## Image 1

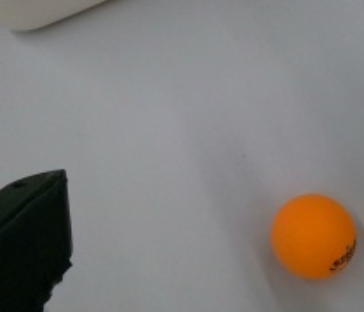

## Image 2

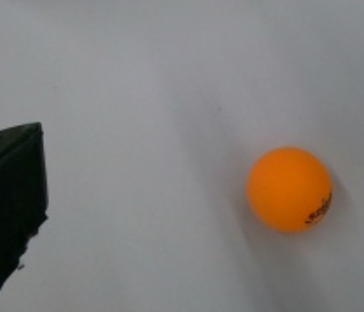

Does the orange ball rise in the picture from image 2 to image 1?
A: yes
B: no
B: no
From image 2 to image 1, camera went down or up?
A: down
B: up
B: up
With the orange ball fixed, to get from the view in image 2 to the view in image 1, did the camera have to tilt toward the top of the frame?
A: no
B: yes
B: yes
